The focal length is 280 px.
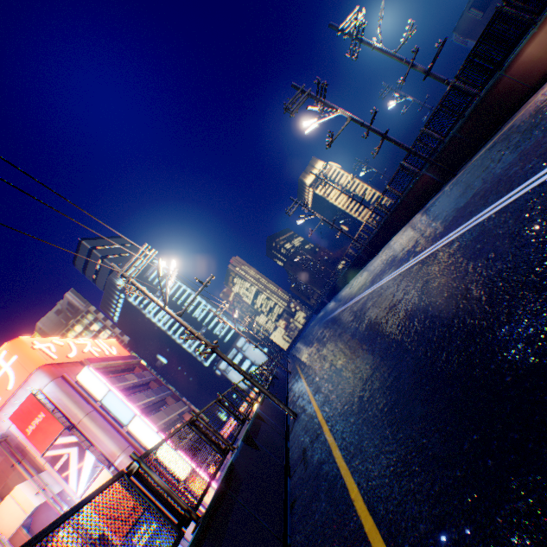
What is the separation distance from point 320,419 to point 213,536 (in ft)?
13.7

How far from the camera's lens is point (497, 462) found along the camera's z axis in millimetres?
2095

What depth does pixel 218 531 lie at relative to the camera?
11.8 ft

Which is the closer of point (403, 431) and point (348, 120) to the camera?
point (403, 431)

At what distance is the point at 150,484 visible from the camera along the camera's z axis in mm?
3875

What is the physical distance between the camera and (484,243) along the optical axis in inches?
197

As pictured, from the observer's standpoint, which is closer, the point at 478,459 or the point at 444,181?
the point at 478,459

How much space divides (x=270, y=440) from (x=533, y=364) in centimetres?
730

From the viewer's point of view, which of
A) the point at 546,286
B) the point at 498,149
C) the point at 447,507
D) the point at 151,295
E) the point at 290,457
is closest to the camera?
the point at 447,507

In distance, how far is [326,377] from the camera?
9.96m

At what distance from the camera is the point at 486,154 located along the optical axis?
10.2 metres

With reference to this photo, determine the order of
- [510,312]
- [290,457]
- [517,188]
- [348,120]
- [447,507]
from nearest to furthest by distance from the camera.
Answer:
[447,507]
[510,312]
[517,188]
[290,457]
[348,120]

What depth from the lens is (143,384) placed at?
3686cm

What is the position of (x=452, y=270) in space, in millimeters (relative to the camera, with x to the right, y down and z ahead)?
(3595, -46, 5554)

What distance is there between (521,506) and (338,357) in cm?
879

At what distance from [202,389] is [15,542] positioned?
54.8 meters

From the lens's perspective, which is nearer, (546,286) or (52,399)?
(546,286)

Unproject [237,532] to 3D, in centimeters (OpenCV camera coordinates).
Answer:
(-50, 360, 382)

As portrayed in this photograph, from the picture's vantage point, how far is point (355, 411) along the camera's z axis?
17.4 ft

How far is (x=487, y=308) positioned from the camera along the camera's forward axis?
11.6 ft

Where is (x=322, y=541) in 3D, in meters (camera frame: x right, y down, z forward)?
(0.62, 3.39, 3.49)

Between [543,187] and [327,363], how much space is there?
918 cm

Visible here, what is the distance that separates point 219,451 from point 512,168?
9.19 metres
